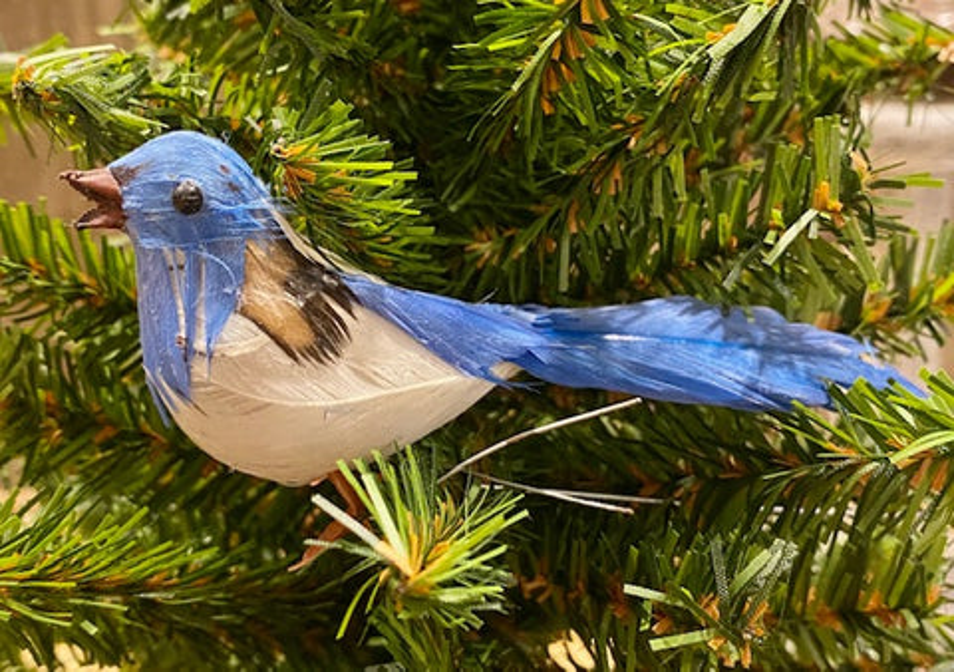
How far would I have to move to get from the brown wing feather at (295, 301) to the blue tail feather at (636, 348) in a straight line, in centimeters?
6.8 cm.
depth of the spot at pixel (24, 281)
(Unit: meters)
0.352 m.
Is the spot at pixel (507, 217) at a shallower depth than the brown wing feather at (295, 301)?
No.
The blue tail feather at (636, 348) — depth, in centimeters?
30.4 cm.
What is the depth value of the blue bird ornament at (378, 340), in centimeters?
29.9 cm.
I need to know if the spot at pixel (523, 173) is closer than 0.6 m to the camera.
Yes.
